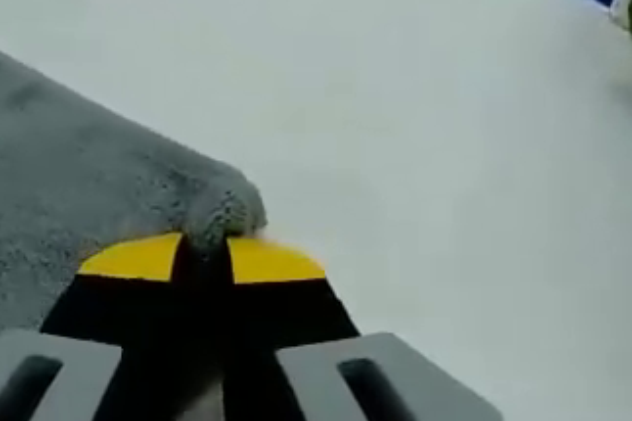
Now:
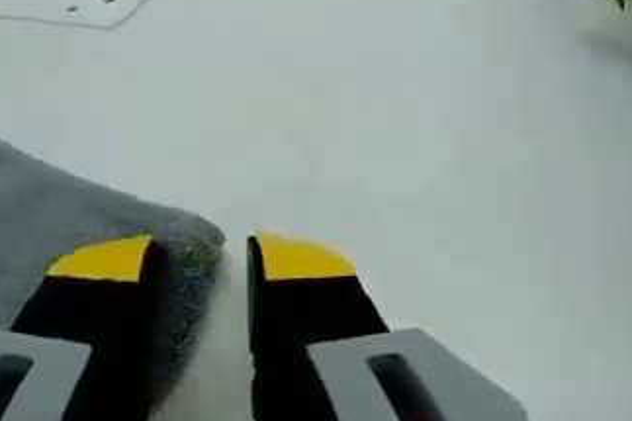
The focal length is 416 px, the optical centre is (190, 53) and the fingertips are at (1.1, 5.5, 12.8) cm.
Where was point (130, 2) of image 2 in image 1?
out of view
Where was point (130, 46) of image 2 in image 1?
[182, 8]
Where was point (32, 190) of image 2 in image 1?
[74, 129]
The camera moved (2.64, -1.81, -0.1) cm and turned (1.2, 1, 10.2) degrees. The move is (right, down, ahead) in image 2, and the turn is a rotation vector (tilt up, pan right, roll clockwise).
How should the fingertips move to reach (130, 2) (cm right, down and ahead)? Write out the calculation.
Same point in image 1: out of view, so can't triangulate
Depth ≈ 34.7 cm
Right of the camera = (x - centre x) * depth / focal length = (130 - 190) * 34.7 / 416 = -5.0 cm
Down from the camera = (y - centre y) * depth / focal length = (2 - 53) * 34.7 / 416 = -4.3 cm
From the fingertips = (right, down, depth) - fingertips = (-5.0, -4.3, 34.7) - (1.1, 5.5, 12.8) = (-6.1, -9.8, 21.9) cm
Between the fingers? no
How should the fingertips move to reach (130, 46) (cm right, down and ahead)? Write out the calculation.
Same point in image 1: (182, 8)
Lens distortion: small
Corrected for the turn = (182, 8) rotated by (-1.2, -1, -10.2) degrees = (168, 19)
Disparity in x = 168 - 130 = 38 px
Pixels from centre = 168 - 190 = -22 px
Depth = (focal length * move right - pixels from centre * move ahead) / disparity = (416 * 2.64 - (-22) * (-0.1)) / 38 = (1098.24 - 2.2) / 38 = 1096.04 / 38 = 28.8 cm
Right of the camera = (x - centre x) * depth / focal length = (130 - 190) * 28.8 / 416 = -4.2 cm
Down from the camera = (y - centre y) * depth / focal length = (46 - 53) * 28.8 / 416 = -0.5 cm
From the fingertips = (right, down, depth) - fingertips = (-4.2, -0.5, 28.8) - (1.1, 5.5, 12.8) = (-5.3, -6.0, 16.0) cm
Between the fingers? no
